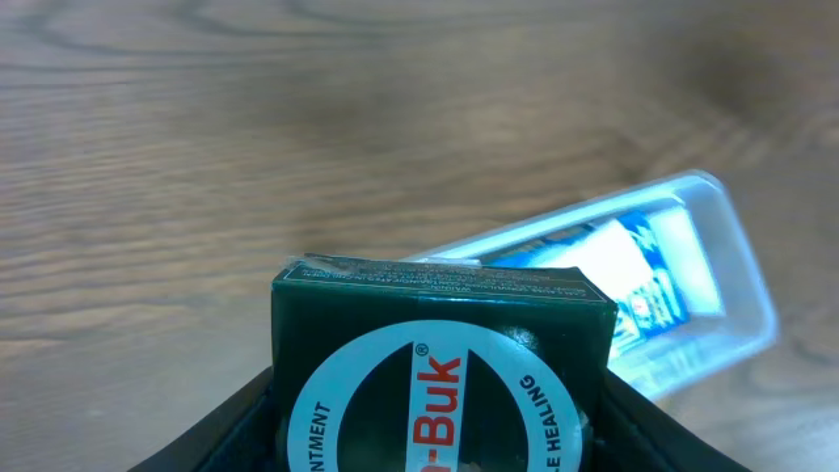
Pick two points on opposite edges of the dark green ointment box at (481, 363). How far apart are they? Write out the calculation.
Actual span: about 5.9 cm
Edge pixels: (274, 363), (606, 363)
Span in pixels = 606 - 274 = 332 px
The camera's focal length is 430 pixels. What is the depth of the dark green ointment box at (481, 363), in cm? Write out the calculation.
Depth = focal length * actual span / span in pixels = 430 * 5.9 / 332 = 7.6 cm
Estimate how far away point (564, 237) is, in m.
0.341
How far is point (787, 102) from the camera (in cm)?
46.4
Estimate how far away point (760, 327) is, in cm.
29.9
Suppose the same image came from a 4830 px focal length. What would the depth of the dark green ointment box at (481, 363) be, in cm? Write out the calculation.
Depth = focal length * actual span / span in pixels = 4830 * 5.9 / 332 = 85.8 cm
